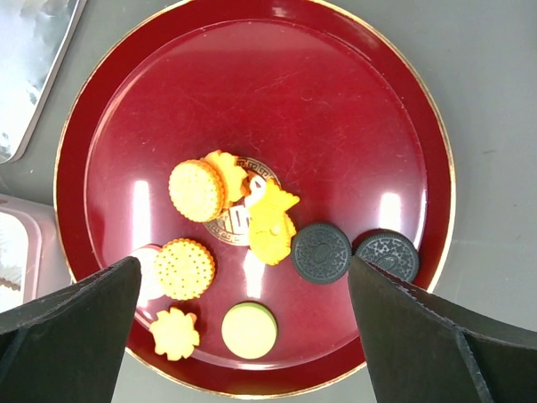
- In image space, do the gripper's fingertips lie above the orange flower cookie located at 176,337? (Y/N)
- Y.
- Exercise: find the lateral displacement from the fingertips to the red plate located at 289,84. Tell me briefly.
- Estimate: 3.2 centimeters right.
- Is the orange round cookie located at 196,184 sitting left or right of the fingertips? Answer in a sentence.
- It's left for the orange round cookie located at 196,184.
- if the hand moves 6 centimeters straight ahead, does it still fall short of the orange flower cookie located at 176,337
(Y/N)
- N
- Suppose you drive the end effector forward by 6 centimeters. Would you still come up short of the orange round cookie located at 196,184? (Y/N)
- Y
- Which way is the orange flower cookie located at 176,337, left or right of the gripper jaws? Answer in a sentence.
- For the orange flower cookie located at 176,337, it's left.
